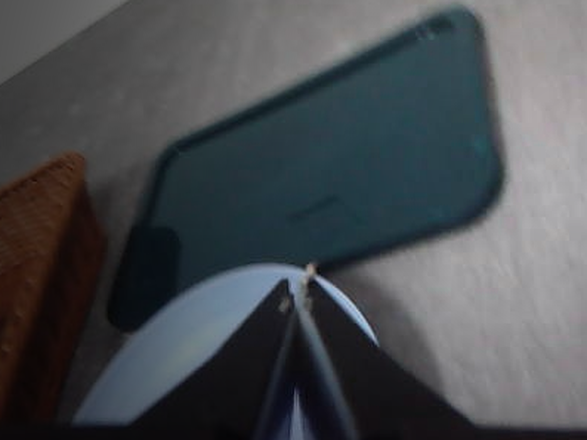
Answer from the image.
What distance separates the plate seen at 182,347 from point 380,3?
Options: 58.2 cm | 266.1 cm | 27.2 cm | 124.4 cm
27.2 cm

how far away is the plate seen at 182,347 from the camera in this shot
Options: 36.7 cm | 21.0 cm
36.7 cm

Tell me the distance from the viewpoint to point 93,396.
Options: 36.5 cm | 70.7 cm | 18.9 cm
36.5 cm

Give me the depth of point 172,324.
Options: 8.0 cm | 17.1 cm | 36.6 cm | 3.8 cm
36.6 cm

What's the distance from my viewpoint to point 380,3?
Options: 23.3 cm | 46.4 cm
46.4 cm

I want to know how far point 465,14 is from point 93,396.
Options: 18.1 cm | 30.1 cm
30.1 cm

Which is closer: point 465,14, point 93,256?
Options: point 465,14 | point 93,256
point 465,14

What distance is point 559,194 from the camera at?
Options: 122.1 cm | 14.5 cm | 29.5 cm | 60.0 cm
29.5 cm

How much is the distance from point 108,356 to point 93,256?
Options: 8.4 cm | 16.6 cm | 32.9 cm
8.4 cm

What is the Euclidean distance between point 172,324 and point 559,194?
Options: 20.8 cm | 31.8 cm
20.8 cm

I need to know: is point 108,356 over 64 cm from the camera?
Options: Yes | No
No

